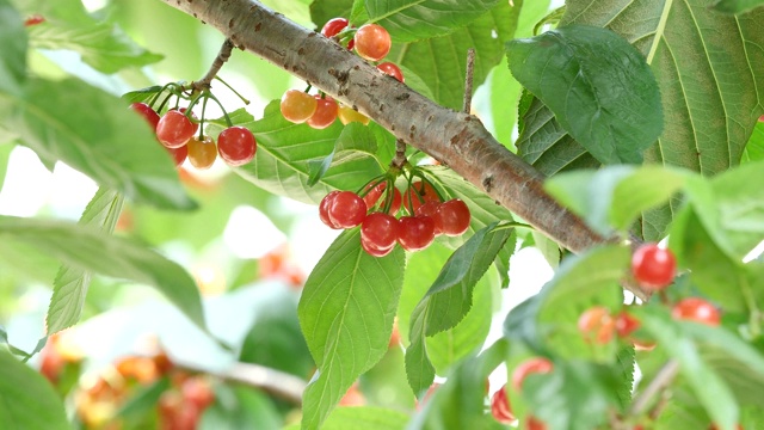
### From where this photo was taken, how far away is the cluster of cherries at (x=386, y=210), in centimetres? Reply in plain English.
The distance between the lens and the cluster of cherries at (x=386, y=210) is 82.9 cm.

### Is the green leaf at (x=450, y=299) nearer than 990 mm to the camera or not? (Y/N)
Y

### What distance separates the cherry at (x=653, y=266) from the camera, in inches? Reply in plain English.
From the viewpoint of this photo, the cherry at (x=653, y=266) is 22.2 in away.

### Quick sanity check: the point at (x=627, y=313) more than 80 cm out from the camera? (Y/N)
N

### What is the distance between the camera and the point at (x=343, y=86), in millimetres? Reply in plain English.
The range from the camera to the point at (x=343, y=86) is 765 mm.

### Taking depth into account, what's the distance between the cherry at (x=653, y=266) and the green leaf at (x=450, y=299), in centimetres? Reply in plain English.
The distance separating the cherry at (x=653, y=266) and the green leaf at (x=450, y=299) is roughly 23.0 cm.

